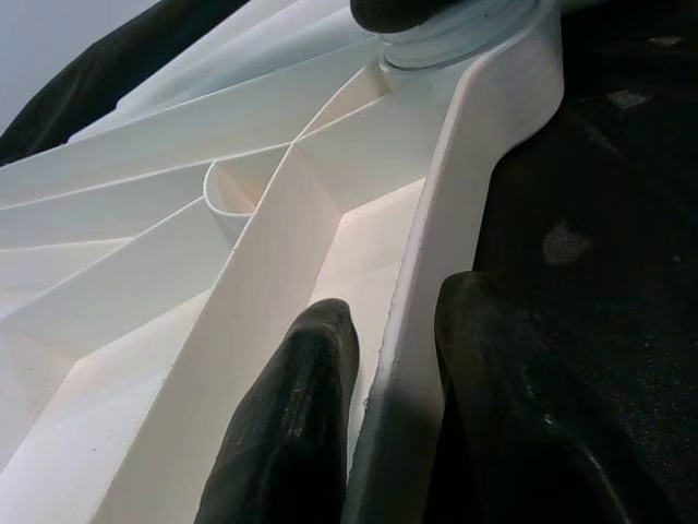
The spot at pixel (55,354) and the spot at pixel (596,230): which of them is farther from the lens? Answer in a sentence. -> That would be the spot at pixel (55,354).
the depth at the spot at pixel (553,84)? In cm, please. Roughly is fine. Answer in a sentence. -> That's 15 cm.
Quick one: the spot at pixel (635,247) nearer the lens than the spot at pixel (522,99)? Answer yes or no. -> Yes
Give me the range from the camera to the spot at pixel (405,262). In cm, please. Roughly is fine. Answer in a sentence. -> Its depth is about 9 cm.
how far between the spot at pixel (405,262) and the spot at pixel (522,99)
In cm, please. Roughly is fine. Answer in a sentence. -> I'd say 8 cm.
